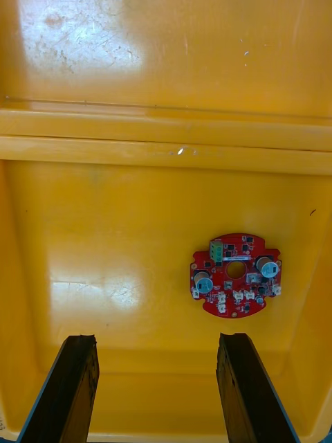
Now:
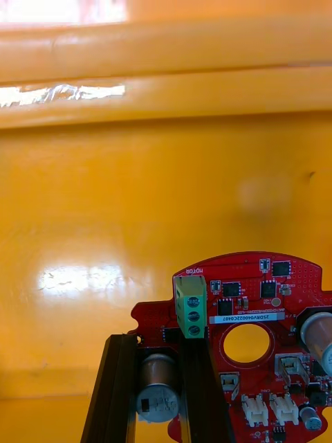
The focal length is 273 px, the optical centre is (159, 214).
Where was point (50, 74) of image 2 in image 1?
[182, 140]
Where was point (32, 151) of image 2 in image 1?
[124, 175]
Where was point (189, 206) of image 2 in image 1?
[227, 225]
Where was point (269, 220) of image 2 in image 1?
[282, 240]
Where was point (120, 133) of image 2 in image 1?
[189, 169]
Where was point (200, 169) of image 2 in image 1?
[239, 199]
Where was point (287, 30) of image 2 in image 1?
[315, 133]
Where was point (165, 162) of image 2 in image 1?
[216, 192]
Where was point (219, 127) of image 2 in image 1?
[256, 173]
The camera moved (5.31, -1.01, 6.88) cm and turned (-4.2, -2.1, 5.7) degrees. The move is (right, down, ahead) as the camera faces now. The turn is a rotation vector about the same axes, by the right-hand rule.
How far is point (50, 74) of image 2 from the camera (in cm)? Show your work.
Match in image 1: (182, 140)
Lens distortion: small
With the camera's turn undone = (182, 140) rotated by (4.2, 2.1, -5.7) degrees = (184, 115)
Disparity in x = 184 - 50 = 134 px
Pixels from centre = 184 - 159 = 25 px
Depth = (focal length * move right - pixels from centre * move ahead) / disparity = (273 * 5.31 - 25 * 6.88) / 134 = (1449.63 - 172) / 134 = 1277.63 / 134 = 9.5 cm
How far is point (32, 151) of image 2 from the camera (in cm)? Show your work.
Match in image 1: (124, 175)
Lens distortion: small
With the camera's turn undone = (124, 175) rotated by (4.2, 2.1, -5.7) degrees = (129, 158)
Disparity in x = 129 - 32 = 97 px
Pixels from centre = 129 - 159 = -30 px
Depth = (focal length * move right - pixels from centre * move ahead) / disparity = (273 * 5.31 - (-30) * 6.88) / 97 = (1449.63 - (-206.4)) / 97 = 1656.03 / 97 = 17.1 cm
